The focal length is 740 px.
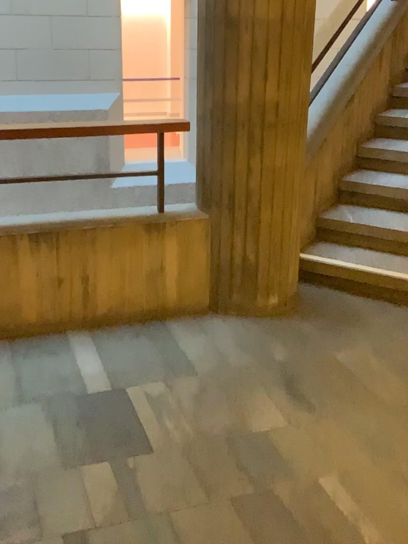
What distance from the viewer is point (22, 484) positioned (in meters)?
2.39

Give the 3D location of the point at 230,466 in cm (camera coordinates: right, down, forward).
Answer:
(9, 64, 249)

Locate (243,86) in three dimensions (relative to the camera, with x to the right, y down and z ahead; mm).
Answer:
(179, -834, 3254)

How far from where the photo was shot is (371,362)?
125 inches

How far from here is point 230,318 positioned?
11.9ft

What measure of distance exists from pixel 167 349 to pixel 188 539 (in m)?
1.22

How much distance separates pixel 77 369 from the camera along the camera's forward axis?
3.11 meters

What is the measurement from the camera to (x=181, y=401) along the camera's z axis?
289 centimetres

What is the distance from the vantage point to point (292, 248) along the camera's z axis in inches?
141

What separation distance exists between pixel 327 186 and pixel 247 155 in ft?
3.72

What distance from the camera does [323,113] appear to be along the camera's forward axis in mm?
4301

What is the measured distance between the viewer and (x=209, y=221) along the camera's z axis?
3.50 meters

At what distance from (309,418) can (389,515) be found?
56 cm

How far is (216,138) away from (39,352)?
1232 millimetres

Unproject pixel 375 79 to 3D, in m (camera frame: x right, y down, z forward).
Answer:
(1.12, -1.25, 4.70)

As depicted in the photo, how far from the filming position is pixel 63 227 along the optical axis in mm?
3338
